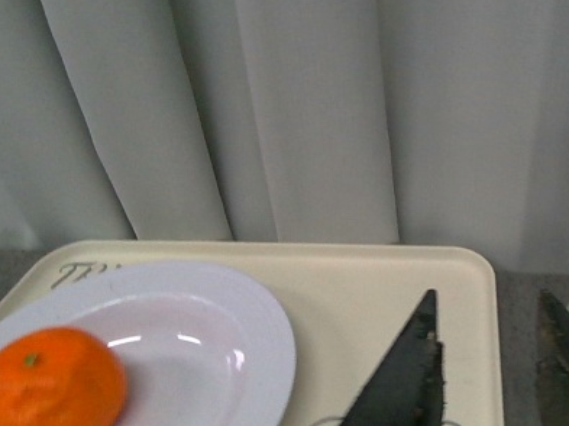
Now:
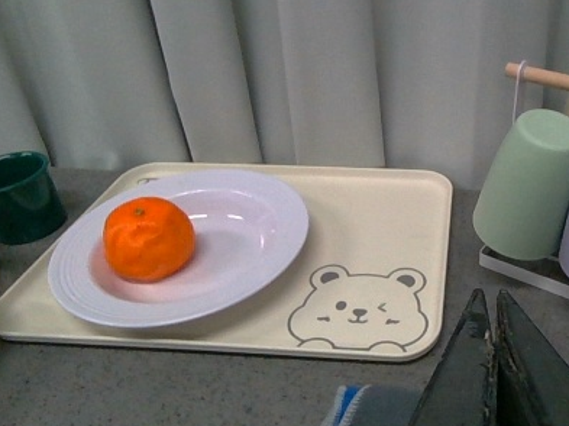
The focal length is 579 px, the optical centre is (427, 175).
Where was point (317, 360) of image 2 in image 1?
out of view
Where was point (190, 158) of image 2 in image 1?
[132, 234]
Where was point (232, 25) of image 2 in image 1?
[177, 59]
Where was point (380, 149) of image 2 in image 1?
[391, 221]
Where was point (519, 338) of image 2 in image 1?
on the gripper
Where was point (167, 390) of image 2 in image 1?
out of view
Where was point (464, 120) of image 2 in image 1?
[510, 186]
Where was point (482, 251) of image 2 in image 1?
hidden
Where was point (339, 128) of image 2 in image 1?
[335, 196]
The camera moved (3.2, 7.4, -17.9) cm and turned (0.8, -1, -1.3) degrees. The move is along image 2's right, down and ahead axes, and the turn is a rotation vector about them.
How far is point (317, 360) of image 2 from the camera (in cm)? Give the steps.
Match in image 1: out of view, so can't triangulate
Depth by eye ≈ 45.1 cm
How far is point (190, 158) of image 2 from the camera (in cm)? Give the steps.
Match in image 1: (132, 234)
Lens distortion: small
Without the rotation = (132, 234) rotated by (-0.8, 1, 1.3) degrees = (143, 235)
Shift in y = 235 - 158 = 77 px
Pixels from centre = 235 - 175 = 60 px
Depth = (focal length × move down - pixels from centre × move ahead) / shift = (579 × 7.4 - 60 × (-17.9)) / 77 = (4284.6 - (-1074)) / 77 = 5358.6 / 77 = 69.6 cm
